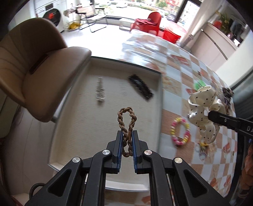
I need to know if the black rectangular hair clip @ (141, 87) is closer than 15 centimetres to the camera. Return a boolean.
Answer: false
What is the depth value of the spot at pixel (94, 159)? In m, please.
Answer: 0.067 metres
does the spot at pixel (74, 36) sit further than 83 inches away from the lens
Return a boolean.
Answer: false
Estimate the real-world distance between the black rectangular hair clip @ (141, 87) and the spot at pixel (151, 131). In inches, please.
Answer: 4.5 inches
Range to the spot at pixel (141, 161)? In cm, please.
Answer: 7.2 centimetres
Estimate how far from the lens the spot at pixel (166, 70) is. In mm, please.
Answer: 310 millimetres
